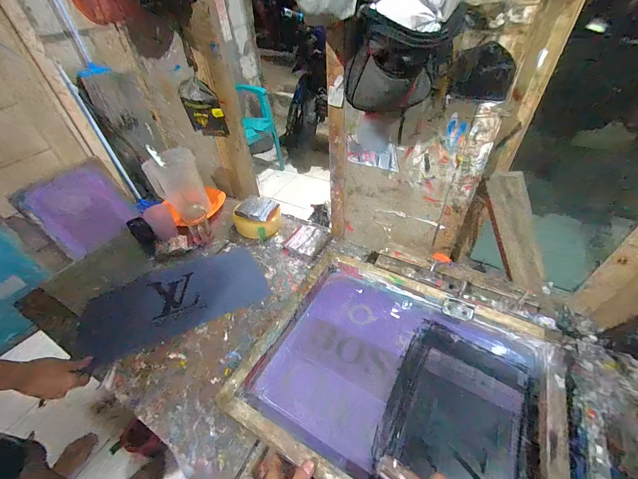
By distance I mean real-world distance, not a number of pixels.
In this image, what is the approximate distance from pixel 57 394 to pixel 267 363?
42.3 centimetres

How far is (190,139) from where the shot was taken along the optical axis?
3.632 feet

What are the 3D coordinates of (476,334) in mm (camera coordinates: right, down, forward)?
(354, 212, 641)

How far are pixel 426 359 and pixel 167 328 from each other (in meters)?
0.60

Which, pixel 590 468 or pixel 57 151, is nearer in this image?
pixel 590 468

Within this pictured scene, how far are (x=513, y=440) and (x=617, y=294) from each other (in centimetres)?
51.1

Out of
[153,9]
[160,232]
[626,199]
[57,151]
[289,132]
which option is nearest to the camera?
[626,199]

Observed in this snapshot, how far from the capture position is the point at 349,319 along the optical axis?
686 millimetres

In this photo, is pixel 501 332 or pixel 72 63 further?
pixel 72 63

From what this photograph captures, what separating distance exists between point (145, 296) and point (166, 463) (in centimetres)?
64.4

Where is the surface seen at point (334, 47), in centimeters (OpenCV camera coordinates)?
(3.4, -42.0, 62.6)

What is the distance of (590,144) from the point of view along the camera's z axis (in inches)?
25.14

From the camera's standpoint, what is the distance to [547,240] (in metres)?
0.79

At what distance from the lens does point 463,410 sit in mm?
539

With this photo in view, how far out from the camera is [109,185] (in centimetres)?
173.8

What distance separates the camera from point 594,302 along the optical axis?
0.76 metres

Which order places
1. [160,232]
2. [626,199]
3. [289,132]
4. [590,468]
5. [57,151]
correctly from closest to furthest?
[590,468] < [626,199] < [160,232] < [57,151] < [289,132]

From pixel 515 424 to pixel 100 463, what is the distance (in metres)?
1.26

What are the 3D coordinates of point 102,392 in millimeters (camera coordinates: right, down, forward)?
(-456, 322, 601)

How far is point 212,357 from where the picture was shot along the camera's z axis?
2.094 feet

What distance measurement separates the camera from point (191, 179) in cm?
100.7

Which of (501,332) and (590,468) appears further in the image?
(501,332)

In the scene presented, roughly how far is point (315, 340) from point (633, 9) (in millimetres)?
870
